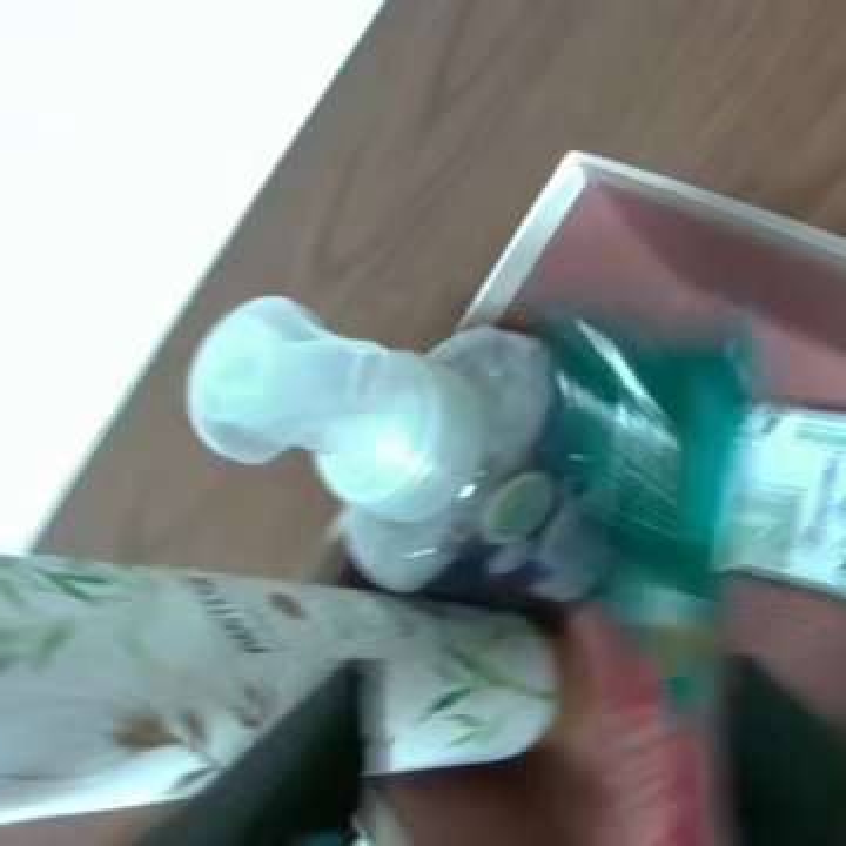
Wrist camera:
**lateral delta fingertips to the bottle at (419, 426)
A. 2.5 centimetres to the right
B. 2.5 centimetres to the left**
B. 2.5 centimetres to the left

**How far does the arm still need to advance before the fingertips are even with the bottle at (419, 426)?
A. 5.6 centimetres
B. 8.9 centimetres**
B. 8.9 centimetres

